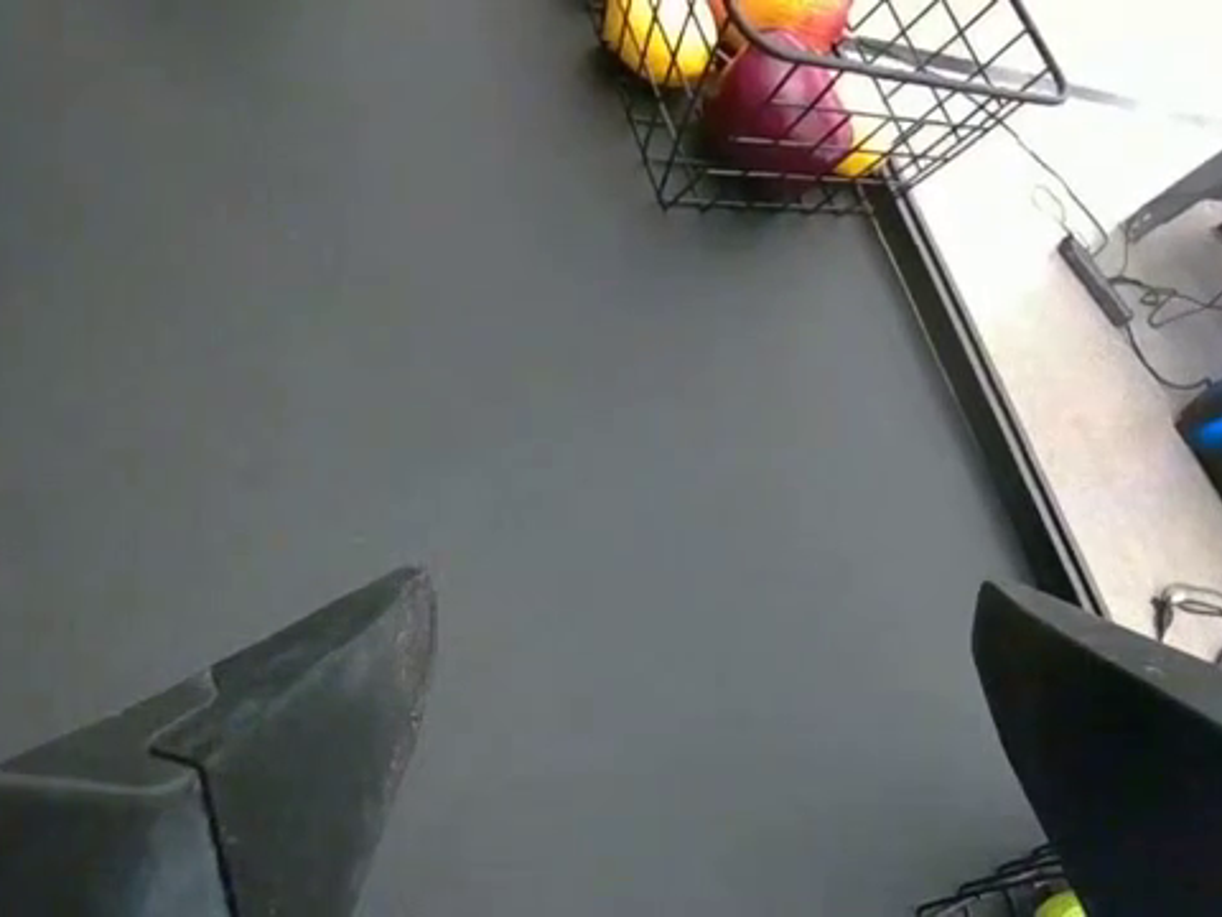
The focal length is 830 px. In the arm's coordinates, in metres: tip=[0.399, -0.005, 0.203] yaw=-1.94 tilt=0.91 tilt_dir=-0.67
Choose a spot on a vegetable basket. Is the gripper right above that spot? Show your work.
Vegetable basket: pixel (800, 100)
Going straight down, the gripper lands at: (447, 786)
Error right in the picture: about 0.140 m
Error up in the picture: about 0.349 m
Picture right, in the arm's axes = (cos(yaw), sin(yaw)) = (cos(-1.94), sin(-1.94)) = (-0.361, -0.933)
Picture up, in the arm's axes = (-sin(yaw), cos(yaw)) = (0.933, -0.361)
Move = error right * picture right + error up * picture up = 0.140 * (-0.361, -0.933) + 0.349 * (0.933, -0.361) = (0.275, -0.257) m
New position = tip + move = (0.399, -0.005) + (0.275, -0.257) = (0.674, -0.262) m
Length of the move = sqrt(0.275^2 + (-0.257)^2) = 0.376 m
Lined up (within 0.02 m)? 0.376 >= 0.02, so no
